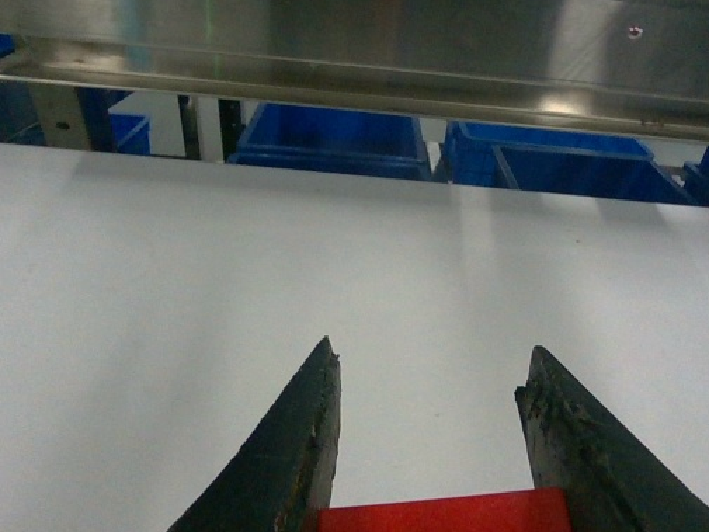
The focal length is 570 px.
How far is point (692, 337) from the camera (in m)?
0.383
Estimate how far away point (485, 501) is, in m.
0.073
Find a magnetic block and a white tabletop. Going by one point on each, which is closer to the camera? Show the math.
Magnetic block: at (438, 529), depth ≈ 6.9 cm
White tabletop: at (173, 253), depth ≈ 39.1 cm
Depths: 6.9 < 39.1
Closer to the camera: magnetic block
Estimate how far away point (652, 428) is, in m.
0.325
